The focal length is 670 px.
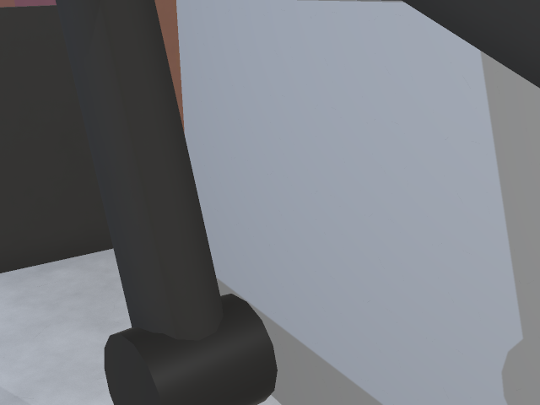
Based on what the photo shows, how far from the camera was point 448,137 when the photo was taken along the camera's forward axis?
0.481 m

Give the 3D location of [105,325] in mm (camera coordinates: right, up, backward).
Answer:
(-161, -120, -660)

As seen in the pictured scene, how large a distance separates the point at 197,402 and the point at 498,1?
10.19 inches

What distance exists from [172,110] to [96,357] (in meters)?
0.329

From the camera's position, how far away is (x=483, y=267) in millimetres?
474

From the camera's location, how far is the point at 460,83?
0.462m

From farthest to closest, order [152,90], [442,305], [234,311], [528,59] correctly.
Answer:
[442,305]
[234,311]
[152,90]
[528,59]

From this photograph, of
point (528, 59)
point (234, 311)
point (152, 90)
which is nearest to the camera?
point (528, 59)

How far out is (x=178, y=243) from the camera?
13.64 inches

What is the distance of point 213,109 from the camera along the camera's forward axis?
0.797 m

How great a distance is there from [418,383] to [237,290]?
31.9 centimetres

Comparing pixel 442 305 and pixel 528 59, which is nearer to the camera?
pixel 528 59

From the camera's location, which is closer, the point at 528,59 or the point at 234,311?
the point at 528,59

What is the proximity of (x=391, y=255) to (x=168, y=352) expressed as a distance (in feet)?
0.887

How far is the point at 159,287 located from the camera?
345mm

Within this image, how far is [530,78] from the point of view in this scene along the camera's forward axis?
0.492ft

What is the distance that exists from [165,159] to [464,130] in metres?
0.225

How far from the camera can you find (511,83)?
42.6cm

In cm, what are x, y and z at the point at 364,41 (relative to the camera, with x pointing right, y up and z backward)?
(7.5, 12.9, -54.1)

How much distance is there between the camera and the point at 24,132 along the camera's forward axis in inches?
29.88

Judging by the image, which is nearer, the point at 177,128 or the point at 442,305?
the point at 177,128

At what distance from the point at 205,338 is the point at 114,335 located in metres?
0.048

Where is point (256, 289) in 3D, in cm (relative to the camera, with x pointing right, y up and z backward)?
(-1.5, -10.2, -78.5)
